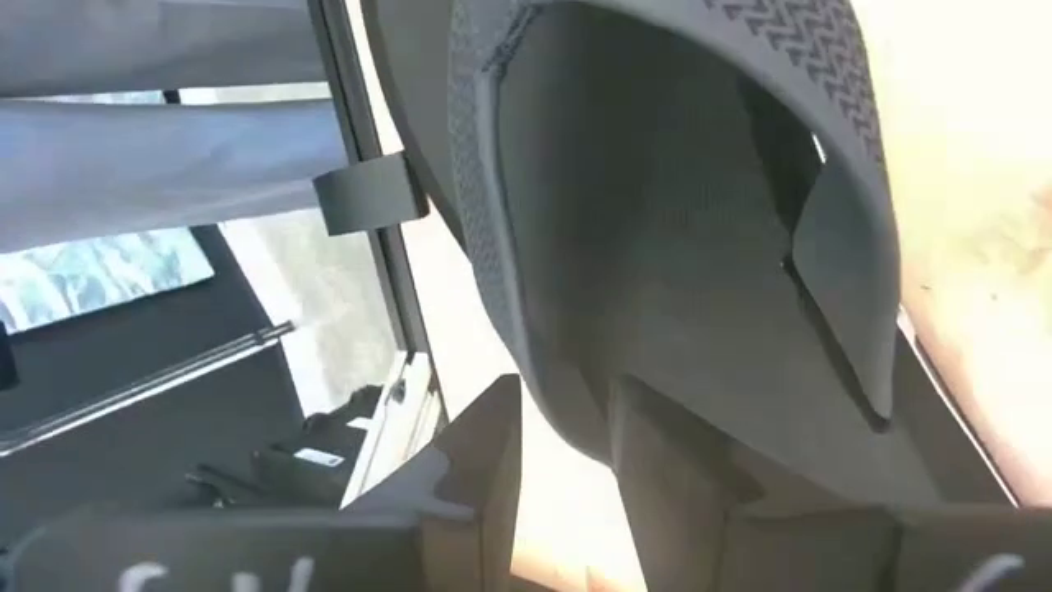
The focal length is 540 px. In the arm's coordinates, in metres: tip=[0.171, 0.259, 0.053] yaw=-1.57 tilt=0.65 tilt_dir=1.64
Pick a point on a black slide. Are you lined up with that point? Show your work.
Black slide: pixel (691, 247)
Where the gripper would land if lowered straight down: (661, 318)
Gap right in the picture ≈ 0.003 m
Gap up in the picture ≈ 0.019 m
Picture right, in the arm's axes = (cos(yaw), sin(yaw)) = (cos(-1.57), sin(-1.57)) = (0.001, -1.000)
Picture up, in the arm's axes = (-sin(yaw), cos(yaw)) = (1.000, 0.001)
Move = gap right × picture right + gap up × picture up = 0.003 × (0.001, -1.000) + 0.019 × (1.000, 0.001) = (0.019, -0.003) m
Target = tip + move = (0.171, 0.259) + (0.019, -0.003) = (0.190, 0.256) m
Length of the move = √(0.019² + (-0.003)²) = 0.019 m
Lined up (within 0.02 m)? 0.019 < 0.02, so yes
